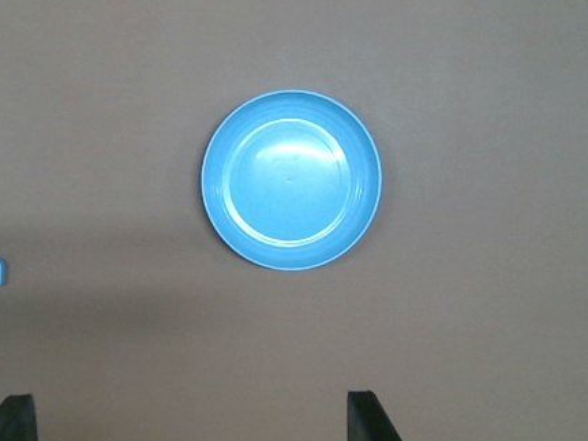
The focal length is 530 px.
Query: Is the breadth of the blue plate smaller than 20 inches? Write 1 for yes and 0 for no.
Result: 1
